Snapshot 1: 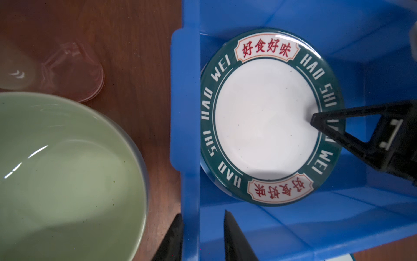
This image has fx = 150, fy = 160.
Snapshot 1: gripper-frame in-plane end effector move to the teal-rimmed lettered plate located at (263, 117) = 0.081m right / 0.018m up
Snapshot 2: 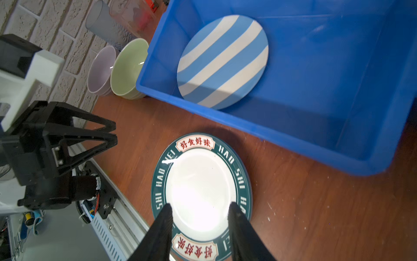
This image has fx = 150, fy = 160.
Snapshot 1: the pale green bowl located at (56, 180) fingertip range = 0.172m
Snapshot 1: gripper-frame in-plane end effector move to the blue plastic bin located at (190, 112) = 0.010m left / 0.054m up
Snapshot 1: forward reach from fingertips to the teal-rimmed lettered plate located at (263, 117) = 0.125m
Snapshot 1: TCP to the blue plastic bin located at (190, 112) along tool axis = 0.036m
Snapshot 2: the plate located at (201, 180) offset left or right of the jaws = 0.005m right
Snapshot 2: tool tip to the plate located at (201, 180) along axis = 0.153m
